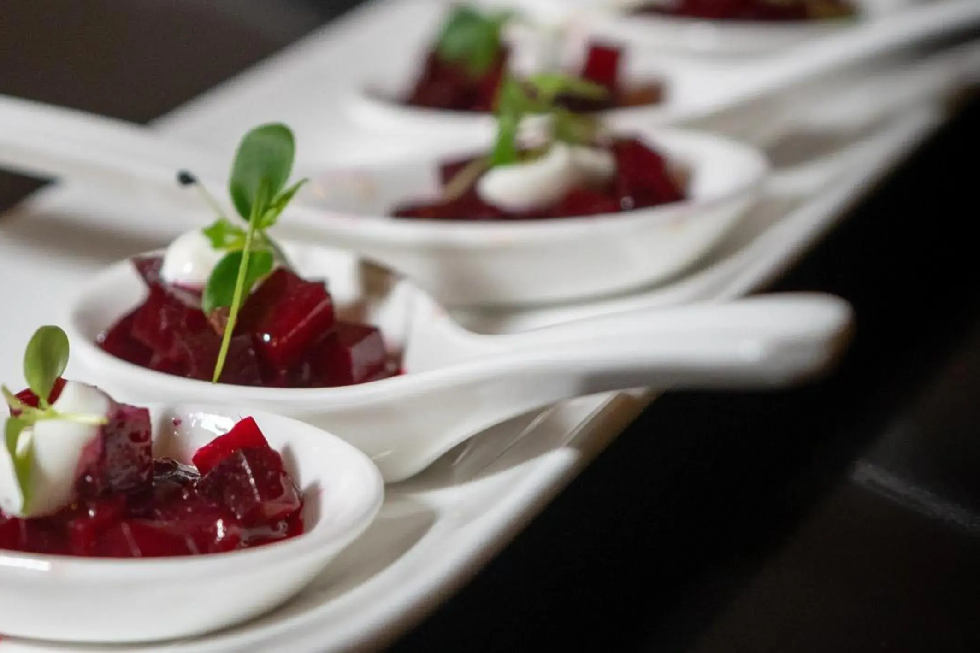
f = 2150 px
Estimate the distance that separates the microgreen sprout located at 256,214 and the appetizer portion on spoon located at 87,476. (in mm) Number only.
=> 45
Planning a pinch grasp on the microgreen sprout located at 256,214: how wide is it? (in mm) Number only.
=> 13
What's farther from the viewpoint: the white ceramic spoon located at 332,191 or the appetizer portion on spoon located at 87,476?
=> white ceramic spoon
